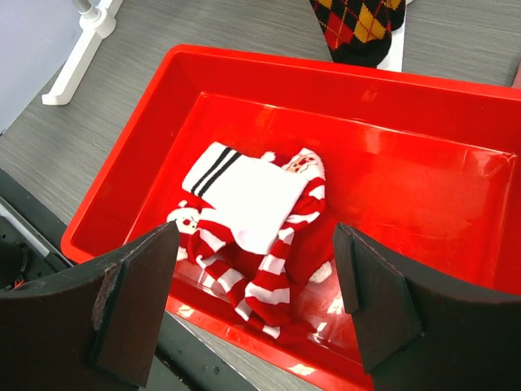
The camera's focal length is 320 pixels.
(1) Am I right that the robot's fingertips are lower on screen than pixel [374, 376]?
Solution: no
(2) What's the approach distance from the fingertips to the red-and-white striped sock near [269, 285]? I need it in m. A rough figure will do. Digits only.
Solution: 0.04
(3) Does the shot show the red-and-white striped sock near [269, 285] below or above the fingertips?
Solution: below
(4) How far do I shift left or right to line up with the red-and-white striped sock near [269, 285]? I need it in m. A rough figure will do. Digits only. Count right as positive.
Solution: 0.01
